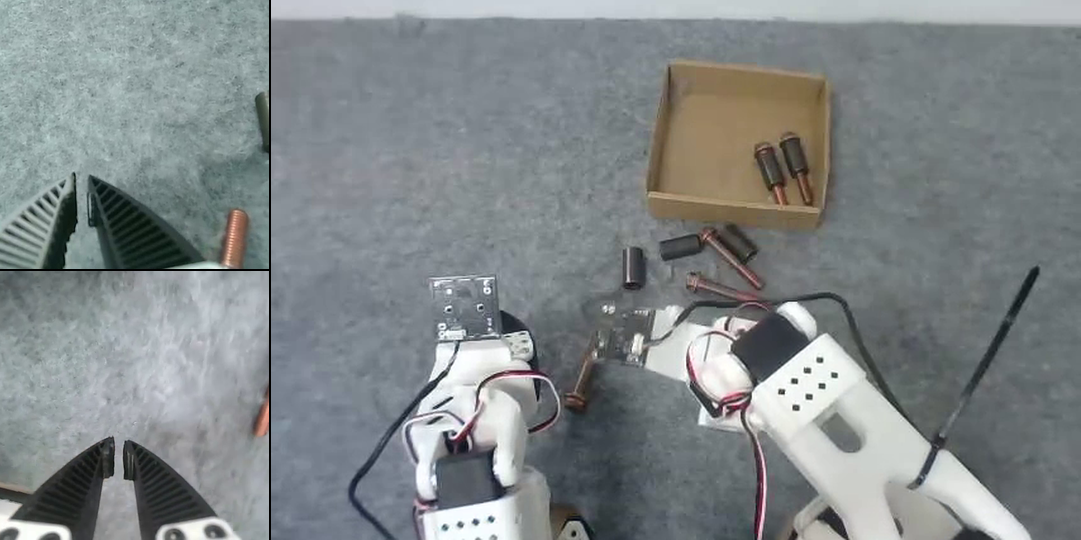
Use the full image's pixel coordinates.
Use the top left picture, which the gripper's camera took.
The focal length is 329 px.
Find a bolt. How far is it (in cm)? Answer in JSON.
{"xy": [234, 238], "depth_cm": 15.8}
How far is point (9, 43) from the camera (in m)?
0.242
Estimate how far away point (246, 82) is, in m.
0.213
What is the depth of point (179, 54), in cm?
22.7
